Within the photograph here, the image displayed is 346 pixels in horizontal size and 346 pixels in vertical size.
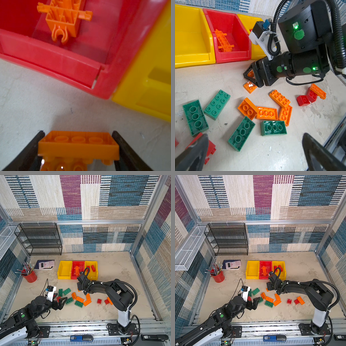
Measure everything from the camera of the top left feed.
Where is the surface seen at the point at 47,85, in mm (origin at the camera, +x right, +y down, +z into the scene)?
(-47, 0, 114)

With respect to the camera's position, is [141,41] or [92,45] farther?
[92,45]

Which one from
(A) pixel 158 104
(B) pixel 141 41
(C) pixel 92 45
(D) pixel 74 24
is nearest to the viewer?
(B) pixel 141 41

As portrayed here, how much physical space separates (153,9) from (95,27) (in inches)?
3.39

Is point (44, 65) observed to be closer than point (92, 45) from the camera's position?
Yes

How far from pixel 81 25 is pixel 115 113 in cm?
10.6

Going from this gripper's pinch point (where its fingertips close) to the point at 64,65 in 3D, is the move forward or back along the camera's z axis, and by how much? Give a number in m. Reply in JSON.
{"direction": "back", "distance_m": 0.019}

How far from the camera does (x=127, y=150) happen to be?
0.226ft

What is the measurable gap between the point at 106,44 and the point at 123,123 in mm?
85

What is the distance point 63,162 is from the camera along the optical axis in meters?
0.08

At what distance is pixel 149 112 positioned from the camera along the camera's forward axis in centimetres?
7.7

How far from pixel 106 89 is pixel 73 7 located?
0.296ft

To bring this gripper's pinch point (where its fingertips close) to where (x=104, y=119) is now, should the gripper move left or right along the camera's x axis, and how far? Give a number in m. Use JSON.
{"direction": "right", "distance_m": 0.028}

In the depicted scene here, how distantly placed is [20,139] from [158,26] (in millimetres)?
147

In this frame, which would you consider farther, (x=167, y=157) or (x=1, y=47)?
(x=167, y=157)

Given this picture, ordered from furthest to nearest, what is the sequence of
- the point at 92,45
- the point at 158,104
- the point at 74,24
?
the point at 92,45
the point at 74,24
the point at 158,104

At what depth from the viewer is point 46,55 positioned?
7.5cm

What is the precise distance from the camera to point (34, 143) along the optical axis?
7.0 cm

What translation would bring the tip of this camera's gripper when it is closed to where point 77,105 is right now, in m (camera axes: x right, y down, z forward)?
(-0.002, -0.028, 0.016)

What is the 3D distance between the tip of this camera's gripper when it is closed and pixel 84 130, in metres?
0.01

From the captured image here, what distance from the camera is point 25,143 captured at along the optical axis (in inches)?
4.10

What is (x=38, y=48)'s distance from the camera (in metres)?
0.07

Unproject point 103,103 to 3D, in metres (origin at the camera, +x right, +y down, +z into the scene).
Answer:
(0.019, 0.019, 0.111)

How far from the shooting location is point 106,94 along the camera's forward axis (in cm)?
7.7

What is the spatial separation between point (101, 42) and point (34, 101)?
0.337ft

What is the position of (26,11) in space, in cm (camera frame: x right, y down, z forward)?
(-6.4, -7.5, 9.8)

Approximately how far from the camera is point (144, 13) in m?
0.04
